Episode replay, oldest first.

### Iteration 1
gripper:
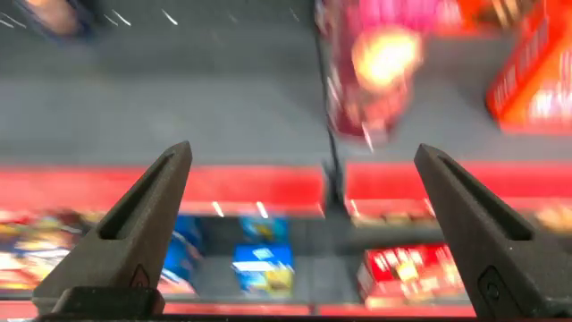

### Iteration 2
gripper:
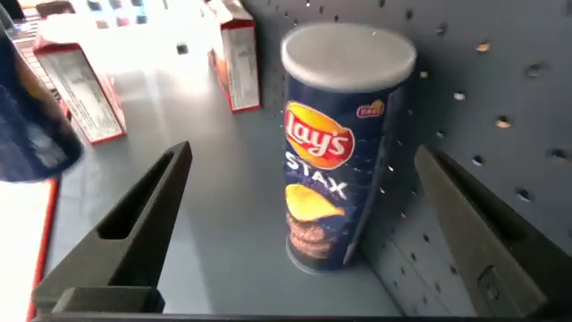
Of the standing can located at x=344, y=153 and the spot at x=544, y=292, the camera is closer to the spot at x=544, y=292.
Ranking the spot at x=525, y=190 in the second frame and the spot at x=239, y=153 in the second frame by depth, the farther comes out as the spot at x=239, y=153 in the second frame.
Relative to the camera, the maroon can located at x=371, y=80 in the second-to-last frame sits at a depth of 0.227 meters.
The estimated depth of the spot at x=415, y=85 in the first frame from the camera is 0.328 meters.
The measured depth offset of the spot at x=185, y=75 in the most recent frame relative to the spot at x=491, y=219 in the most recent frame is 0.456 meters.
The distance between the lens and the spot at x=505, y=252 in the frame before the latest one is 0.074 meters.
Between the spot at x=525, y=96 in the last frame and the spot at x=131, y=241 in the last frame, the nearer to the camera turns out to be the spot at x=131, y=241 in the last frame.
